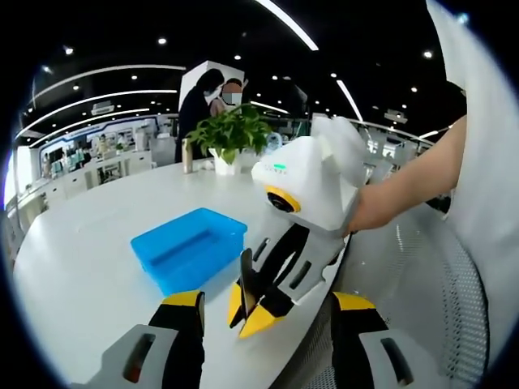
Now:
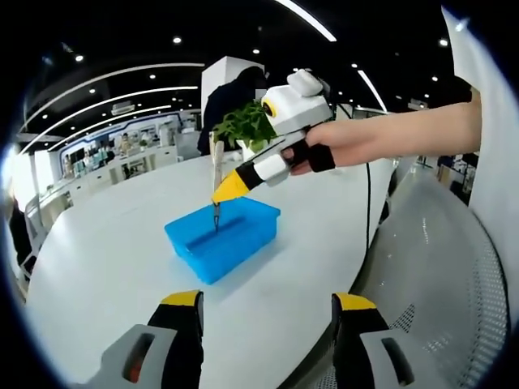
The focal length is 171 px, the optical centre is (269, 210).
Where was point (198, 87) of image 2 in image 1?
[177, 91]
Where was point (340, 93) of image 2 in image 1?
[316, 102]
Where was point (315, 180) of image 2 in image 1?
hidden
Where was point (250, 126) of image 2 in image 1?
[222, 135]
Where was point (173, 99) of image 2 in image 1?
[152, 102]
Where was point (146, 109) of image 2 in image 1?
[125, 110]
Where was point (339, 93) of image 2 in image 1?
[316, 102]
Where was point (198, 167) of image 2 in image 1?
[171, 175]
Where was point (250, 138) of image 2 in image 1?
[222, 147]
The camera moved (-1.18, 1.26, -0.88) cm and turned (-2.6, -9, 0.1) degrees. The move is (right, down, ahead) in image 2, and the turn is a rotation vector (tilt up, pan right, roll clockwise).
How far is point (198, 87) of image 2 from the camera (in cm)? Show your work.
Same point in image 1: (177, 91)
Lens distortion: too large to triangulate
Estimated depth ≈ 354.4 cm
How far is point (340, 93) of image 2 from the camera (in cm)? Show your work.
Same point in image 1: (316, 102)
Lens distortion: too large to triangulate
Estimated depth ≈ 364.7 cm
